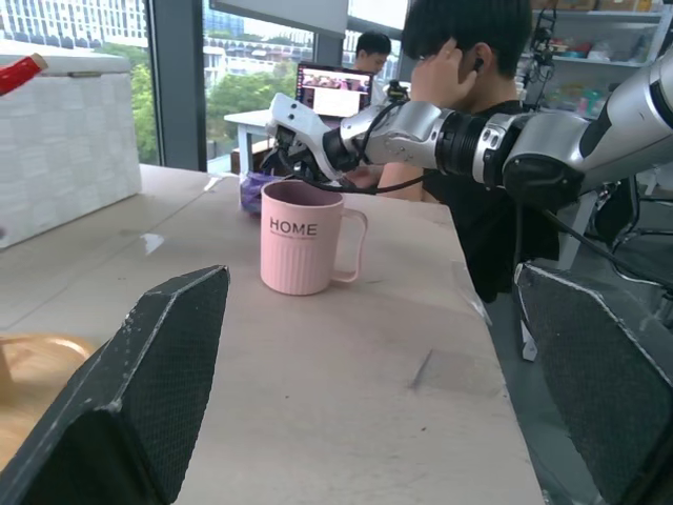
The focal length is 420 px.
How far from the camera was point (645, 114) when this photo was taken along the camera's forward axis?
0.285 meters

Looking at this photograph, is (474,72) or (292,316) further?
(474,72)

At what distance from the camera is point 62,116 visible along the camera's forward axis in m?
0.495

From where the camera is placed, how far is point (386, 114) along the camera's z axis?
0.432 m

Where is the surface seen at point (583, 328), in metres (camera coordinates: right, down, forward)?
(0.045, 0.014, 0.075)

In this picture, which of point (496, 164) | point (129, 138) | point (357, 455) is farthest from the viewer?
point (129, 138)

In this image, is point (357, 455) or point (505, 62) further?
point (505, 62)

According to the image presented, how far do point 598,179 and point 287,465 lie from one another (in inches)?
12.54

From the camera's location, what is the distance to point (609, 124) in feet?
1.005

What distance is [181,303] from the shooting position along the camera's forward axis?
0.075 meters

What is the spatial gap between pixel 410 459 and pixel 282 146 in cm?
36.4

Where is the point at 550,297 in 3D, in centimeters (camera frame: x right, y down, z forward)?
(4.6, 0.9, 8.8)

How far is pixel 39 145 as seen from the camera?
0.475 metres

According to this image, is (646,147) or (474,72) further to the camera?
(474,72)

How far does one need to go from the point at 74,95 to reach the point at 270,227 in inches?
13.21

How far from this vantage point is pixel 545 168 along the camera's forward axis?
33.9cm

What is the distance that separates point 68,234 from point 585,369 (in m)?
0.569

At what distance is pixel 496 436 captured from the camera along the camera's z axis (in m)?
0.282

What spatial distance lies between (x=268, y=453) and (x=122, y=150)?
0.515 m

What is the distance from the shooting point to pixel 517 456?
0.269 metres

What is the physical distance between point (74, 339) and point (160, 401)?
299 millimetres

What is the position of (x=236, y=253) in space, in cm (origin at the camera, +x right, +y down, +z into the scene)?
(-12.0, -0.1, 48.5)

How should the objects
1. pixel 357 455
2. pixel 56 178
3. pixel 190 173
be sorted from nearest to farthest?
pixel 357 455
pixel 56 178
pixel 190 173
